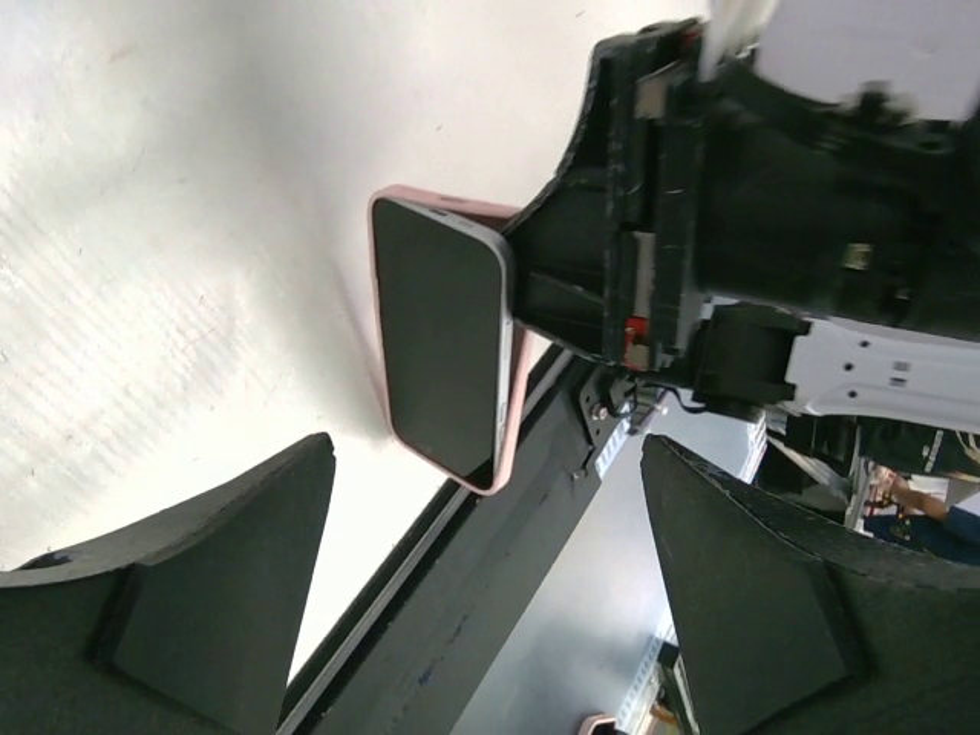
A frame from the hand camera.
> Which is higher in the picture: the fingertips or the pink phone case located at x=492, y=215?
The pink phone case located at x=492, y=215.
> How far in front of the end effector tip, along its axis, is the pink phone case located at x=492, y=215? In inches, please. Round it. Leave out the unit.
4
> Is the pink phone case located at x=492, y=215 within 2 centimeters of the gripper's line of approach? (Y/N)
Y.
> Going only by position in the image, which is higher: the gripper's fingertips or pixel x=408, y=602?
The gripper's fingertips.
